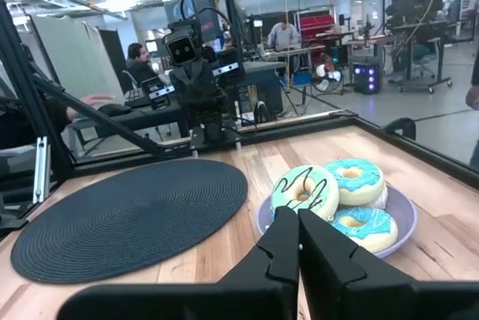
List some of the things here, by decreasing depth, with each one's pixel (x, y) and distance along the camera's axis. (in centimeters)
1. black computer tower: [368, 78]; 364.6 cm
2. office chair: [421, 65]; 338.5 cm
3. round black placemat: [138, 219]; 47.3 cm
4. purple bowl: [399, 207]; 38.2 cm
5. frosted donut: [360, 182]; 36.0 cm
6. frosted donut: [311, 187]; 34.8 cm
7. frosted donut: [374, 230]; 30.6 cm

